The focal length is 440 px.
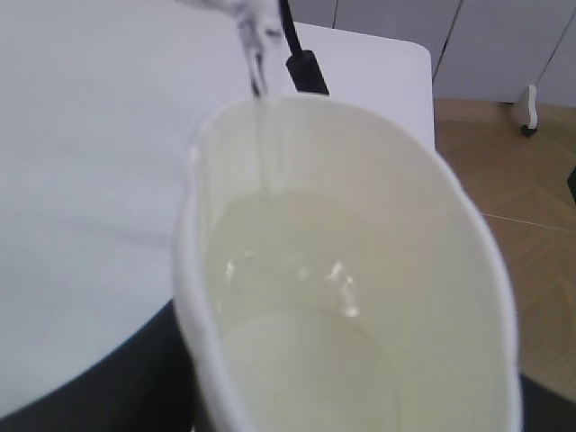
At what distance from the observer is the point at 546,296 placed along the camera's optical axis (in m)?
1.288

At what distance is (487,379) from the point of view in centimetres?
7.5

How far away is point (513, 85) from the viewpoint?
1.846m

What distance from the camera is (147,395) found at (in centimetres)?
7.1

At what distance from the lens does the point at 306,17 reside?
1568 millimetres

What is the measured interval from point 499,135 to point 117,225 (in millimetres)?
1799

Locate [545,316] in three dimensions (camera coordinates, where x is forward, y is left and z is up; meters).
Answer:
(1.240, -0.715, -0.319)

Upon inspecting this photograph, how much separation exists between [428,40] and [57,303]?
1.683 m

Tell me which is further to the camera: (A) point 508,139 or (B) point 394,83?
(A) point 508,139

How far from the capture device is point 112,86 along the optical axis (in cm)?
49.1

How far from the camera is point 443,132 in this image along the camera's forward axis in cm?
180.7

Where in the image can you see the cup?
(361,297)

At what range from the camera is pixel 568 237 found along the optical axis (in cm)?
145.6

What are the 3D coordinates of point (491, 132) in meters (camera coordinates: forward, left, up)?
(1.828, -0.835, 0.281)

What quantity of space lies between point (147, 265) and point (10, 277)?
9.2 cm

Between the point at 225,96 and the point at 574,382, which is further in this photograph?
the point at 574,382

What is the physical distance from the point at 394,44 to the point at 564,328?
1.024 m

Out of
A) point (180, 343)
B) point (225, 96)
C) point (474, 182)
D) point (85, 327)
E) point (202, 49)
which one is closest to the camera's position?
point (180, 343)
